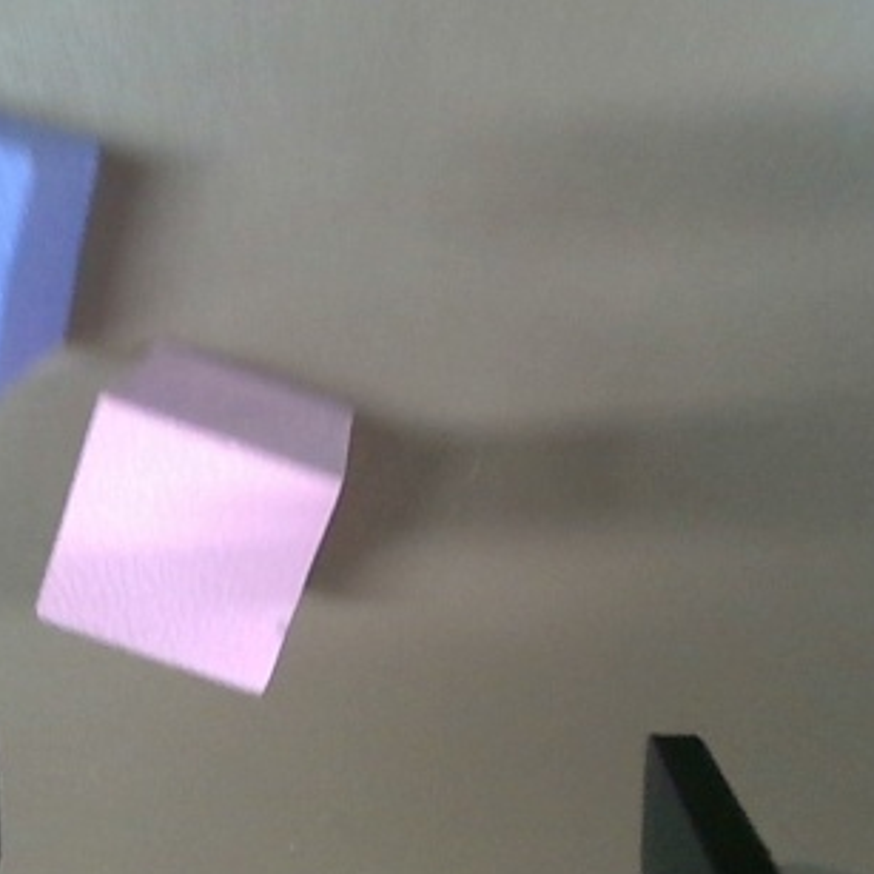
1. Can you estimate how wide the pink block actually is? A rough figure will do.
Roughly 0.06 m.
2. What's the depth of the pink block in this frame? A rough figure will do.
Roughly 0.25 m.
